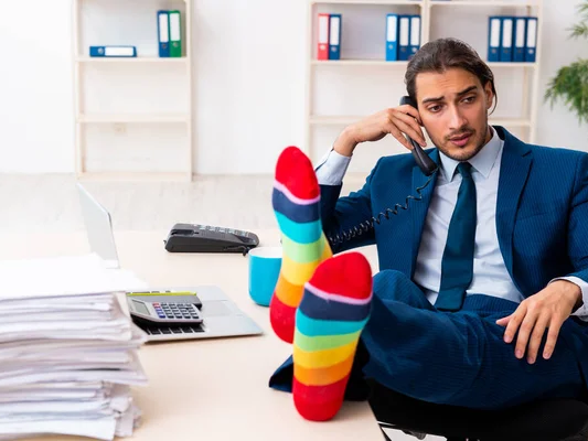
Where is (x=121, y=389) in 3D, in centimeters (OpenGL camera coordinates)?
(-20, -19, -105)

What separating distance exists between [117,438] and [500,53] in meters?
5.18

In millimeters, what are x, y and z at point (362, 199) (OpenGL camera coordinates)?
(138, 43, -1859)

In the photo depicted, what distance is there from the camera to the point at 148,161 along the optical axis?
19.9 feet

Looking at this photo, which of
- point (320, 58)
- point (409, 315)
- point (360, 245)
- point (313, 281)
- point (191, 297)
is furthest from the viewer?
point (320, 58)

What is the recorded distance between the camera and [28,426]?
3.30 feet

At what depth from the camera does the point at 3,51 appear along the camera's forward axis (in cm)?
578

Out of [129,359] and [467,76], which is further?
[467,76]

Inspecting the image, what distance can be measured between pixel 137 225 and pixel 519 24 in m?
2.78

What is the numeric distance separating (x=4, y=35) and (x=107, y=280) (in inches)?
202

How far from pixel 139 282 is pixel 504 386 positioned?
633 millimetres

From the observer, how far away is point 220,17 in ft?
19.3

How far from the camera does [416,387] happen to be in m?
1.34

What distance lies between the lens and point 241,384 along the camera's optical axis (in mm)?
1170

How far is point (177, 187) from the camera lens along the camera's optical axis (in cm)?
560

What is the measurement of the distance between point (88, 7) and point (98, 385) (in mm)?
5097

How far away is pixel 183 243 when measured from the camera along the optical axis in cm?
184

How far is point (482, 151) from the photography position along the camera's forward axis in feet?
5.68

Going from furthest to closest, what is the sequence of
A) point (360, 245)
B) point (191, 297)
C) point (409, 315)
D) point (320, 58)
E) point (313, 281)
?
point (320, 58) > point (360, 245) > point (191, 297) > point (409, 315) > point (313, 281)

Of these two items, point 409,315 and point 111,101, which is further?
point 111,101

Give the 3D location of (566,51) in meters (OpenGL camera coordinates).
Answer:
(1.81, 1.12, -6.10)

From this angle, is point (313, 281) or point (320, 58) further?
point (320, 58)

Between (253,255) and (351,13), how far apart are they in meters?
4.60
